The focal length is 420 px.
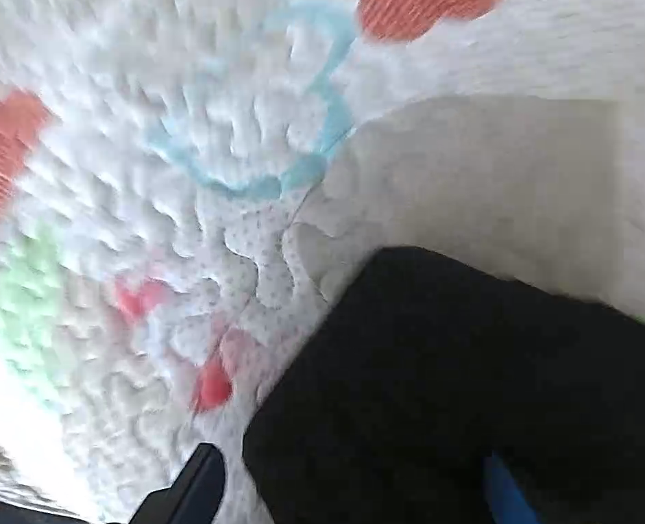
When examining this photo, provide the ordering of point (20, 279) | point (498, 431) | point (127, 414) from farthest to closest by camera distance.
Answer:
point (20, 279), point (127, 414), point (498, 431)

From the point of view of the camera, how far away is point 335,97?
0.475 feet

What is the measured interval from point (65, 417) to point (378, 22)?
220mm

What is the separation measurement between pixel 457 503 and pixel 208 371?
98 mm

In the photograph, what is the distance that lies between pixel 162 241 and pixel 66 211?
67 millimetres

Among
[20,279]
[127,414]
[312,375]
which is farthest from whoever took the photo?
[20,279]

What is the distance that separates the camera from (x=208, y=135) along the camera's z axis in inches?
6.22

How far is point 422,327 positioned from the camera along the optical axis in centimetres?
12.5

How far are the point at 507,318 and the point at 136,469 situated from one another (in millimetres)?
158

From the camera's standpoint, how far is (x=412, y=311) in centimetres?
12.7

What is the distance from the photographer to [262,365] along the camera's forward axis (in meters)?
0.140

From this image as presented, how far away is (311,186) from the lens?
14.4 cm

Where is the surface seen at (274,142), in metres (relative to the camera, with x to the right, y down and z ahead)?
(-0.018, -0.044, 0.150)

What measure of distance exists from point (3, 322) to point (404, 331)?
21.5 centimetres

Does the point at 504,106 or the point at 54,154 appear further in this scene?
the point at 54,154

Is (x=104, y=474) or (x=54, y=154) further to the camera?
(x=54, y=154)

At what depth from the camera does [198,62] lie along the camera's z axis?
0.164 meters

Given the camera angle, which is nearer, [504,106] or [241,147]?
[504,106]

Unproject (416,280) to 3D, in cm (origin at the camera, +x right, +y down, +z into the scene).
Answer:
(2.9, 0.5, 12.8)

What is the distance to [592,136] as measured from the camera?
117 millimetres

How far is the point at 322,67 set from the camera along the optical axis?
14.8 cm

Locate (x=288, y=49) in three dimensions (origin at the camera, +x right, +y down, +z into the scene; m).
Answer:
(-0.014, -0.085, 0.152)

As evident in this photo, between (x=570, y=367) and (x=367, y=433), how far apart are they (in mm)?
68
